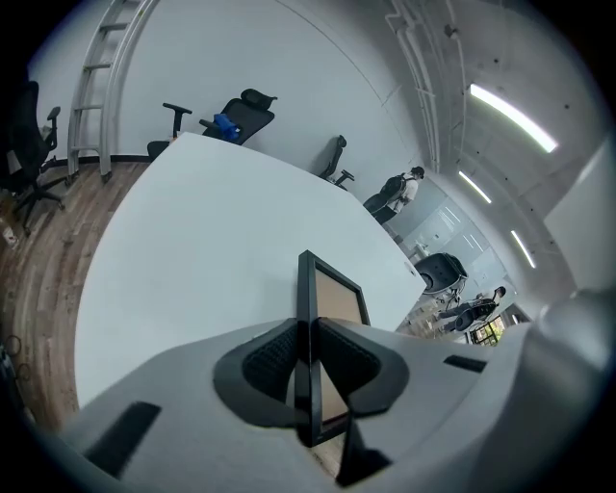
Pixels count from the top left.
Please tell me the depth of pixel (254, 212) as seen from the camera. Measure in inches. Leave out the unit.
9.0
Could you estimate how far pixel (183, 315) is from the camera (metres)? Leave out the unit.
0.091
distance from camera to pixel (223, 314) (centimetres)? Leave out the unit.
11.1
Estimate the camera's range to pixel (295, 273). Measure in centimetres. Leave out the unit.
18.8
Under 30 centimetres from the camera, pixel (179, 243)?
yes
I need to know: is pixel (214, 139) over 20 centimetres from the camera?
yes
